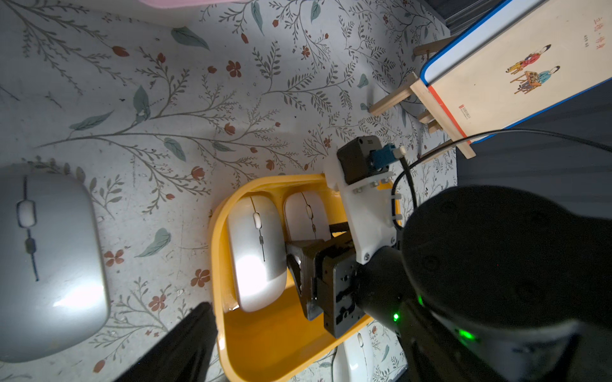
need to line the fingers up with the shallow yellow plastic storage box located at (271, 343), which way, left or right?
Left.

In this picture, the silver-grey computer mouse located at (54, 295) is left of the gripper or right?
Left.

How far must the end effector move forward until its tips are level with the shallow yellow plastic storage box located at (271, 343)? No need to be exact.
6 cm.

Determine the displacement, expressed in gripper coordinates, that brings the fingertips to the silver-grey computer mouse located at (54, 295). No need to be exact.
Left by 16 cm, down by 3 cm and forward by 3 cm.

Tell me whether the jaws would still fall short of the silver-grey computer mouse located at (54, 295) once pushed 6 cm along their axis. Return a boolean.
False

